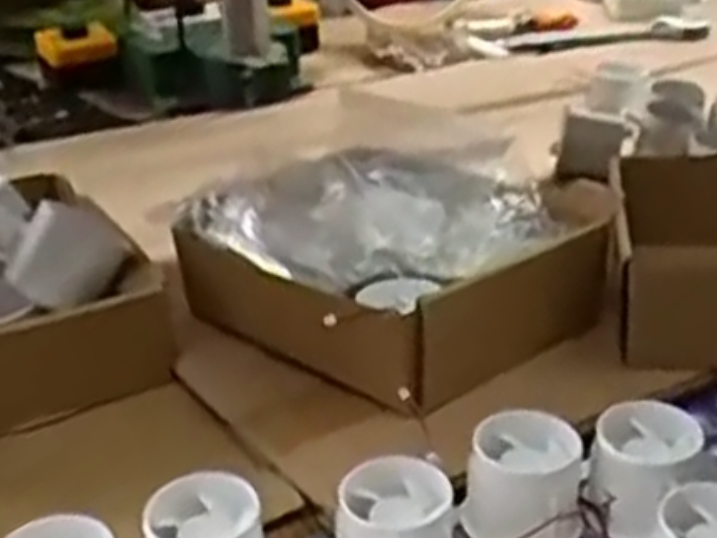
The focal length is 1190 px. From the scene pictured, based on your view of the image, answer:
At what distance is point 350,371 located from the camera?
0.661m

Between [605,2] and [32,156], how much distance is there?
2.736 ft

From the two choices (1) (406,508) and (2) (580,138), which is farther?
(2) (580,138)

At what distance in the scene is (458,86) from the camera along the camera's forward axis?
4.008 feet

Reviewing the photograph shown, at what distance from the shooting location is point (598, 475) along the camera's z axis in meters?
0.575

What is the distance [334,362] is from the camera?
0.666 metres

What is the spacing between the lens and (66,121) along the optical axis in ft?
3.812

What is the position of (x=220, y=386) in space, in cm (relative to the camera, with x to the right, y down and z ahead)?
(-8.2, 6.9, 70.6)

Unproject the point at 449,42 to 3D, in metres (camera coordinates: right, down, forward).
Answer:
(0.103, -0.255, 1.335)

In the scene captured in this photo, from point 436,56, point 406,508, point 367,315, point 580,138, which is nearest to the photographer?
point 406,508

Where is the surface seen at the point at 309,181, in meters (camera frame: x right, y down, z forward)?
(-0.032, -0.057, 0.773)

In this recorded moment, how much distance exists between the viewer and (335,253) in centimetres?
72.5

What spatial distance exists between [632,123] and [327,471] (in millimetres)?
479

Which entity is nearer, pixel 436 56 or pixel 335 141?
pixel 335 141

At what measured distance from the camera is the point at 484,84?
1.223 metres

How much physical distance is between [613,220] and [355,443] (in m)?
0.217

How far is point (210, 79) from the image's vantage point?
1.132m

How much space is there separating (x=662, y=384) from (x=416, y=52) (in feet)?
2.387

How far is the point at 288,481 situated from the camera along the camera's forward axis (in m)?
0.603

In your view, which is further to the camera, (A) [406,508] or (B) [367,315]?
(B) [367,315]

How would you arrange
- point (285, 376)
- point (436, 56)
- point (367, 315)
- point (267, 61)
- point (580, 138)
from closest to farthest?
1. point (367, 315)
2. point (285, 376)
3. point (580, 138)
4. point (267, 61)
5. point (436, 56)

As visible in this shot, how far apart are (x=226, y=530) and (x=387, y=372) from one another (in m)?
0.149

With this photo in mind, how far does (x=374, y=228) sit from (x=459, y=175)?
3.00 inches
